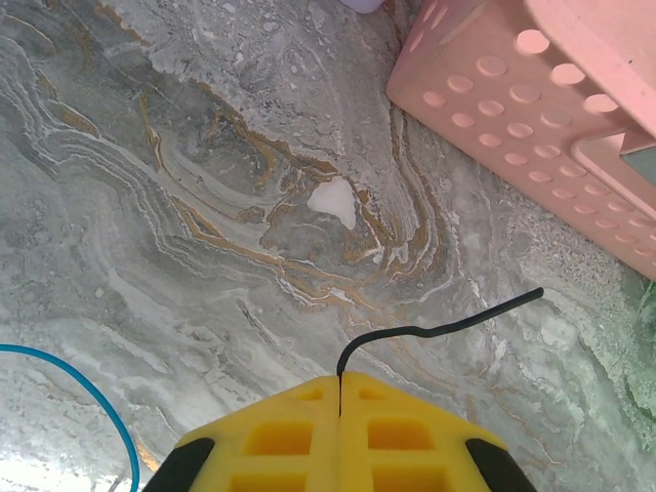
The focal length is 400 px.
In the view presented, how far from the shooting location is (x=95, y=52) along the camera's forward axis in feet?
0.436

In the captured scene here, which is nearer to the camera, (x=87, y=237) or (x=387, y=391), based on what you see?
(x=387, y=391)

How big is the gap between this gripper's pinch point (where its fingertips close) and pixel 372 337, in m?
0.073

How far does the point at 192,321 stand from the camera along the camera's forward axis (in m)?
0.140

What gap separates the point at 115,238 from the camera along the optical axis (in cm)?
13.3

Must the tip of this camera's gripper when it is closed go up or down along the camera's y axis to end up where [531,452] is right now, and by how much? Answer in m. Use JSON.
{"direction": "down", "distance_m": 0.063}

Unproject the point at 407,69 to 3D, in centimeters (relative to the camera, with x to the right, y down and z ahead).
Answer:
(2.8, -6.7, 15.0)

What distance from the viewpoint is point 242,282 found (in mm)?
147

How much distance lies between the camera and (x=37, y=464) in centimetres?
12.2

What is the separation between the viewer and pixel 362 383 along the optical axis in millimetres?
84

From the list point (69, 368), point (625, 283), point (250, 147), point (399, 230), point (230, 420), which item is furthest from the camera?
point (625, 283)

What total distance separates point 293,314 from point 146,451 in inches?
2.64

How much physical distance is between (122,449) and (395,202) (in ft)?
0.439

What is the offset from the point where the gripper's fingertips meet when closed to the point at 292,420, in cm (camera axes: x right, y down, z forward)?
(-0.8, -0.4, -2.2)

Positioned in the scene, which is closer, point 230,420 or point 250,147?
point 230,420

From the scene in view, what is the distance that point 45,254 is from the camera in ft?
0.412

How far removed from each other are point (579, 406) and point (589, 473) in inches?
1.37

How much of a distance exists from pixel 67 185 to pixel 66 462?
0.088 metres

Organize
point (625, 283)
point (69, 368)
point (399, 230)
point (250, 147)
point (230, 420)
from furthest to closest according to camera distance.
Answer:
point (625, 283), point (399, 230), point (250, 147), point (69, 368), point (230, 420)

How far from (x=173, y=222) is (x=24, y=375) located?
0.064 m

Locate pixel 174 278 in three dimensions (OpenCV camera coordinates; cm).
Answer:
(-5.5, 1.1, 13.9)

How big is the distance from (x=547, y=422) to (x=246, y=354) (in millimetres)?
152

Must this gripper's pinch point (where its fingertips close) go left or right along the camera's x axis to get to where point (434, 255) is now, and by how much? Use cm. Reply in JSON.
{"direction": "right", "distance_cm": 4.3}

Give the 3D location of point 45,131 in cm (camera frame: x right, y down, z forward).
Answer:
(-9.2, -3.7, 12.7)

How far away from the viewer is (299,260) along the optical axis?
155mm

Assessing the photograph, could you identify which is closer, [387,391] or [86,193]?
[387,391]

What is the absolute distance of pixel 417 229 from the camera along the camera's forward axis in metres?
0.174
